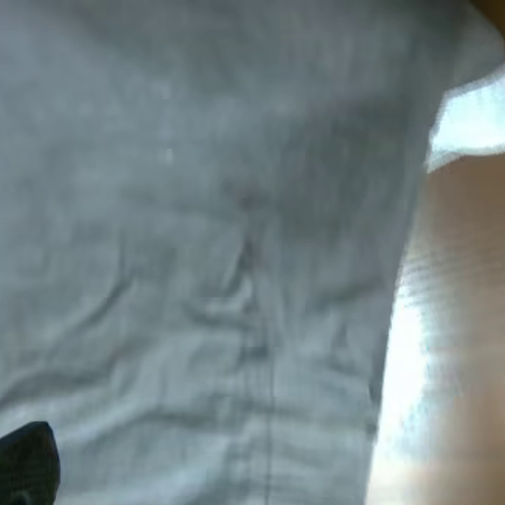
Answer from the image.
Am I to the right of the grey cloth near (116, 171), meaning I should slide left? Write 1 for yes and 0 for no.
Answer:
1
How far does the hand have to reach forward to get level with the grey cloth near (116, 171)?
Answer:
I'd say 122 mm.
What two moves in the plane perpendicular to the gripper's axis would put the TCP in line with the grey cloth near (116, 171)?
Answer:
It's 72 mm left and 28 mm up.
